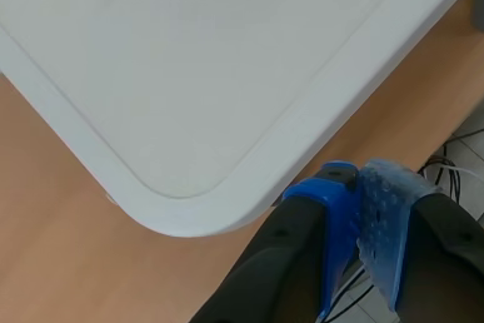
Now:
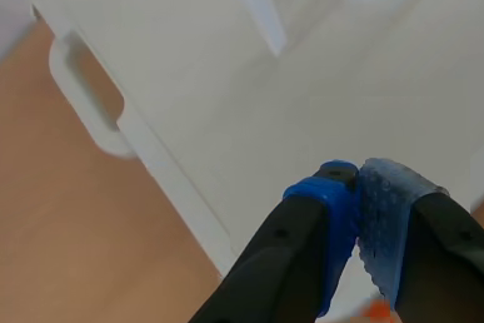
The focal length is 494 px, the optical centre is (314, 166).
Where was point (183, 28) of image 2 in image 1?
out of view
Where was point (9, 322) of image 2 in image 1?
out of view
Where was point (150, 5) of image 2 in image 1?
out of view
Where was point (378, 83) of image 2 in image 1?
out of view
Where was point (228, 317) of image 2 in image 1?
on the gripper
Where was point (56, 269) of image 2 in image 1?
out of view
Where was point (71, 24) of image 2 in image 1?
out of view
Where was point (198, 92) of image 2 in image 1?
out of view
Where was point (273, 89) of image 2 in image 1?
out of view
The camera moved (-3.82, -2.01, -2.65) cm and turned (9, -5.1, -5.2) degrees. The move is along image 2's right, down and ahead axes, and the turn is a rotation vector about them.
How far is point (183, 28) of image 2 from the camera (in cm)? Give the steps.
Match in image 1: out of view, so can't triangulate
Estimated depth ≈ 36.7 cm
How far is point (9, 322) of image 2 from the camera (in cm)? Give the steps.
Match in image 1: out of view, so can't triangulate
Estimated depth ≈ 64.4 cm
